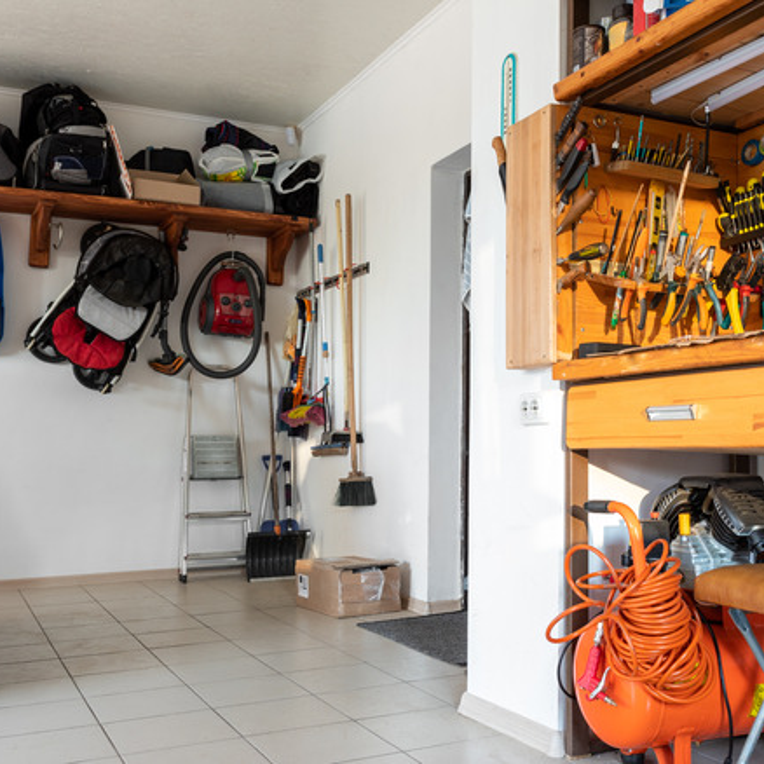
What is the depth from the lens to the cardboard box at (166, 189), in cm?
512.9
